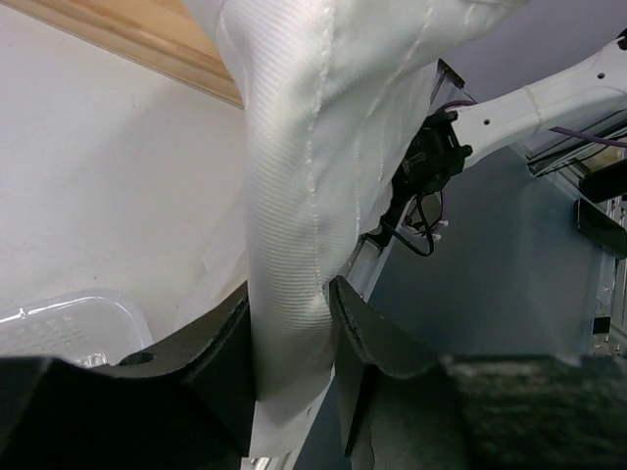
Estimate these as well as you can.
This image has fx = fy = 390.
| camera-to-spot at pixel <177, 119> distance | 487mm |
| measured depth of the spot at pixel <270, 103> | 103mm |
| depth at the spot at pixel <594, 126> | 645mm |
| closer one (the spot at pixel <71, 183>, the spot at pixel <369, 319>) | The spot at pixel <369, 319> |
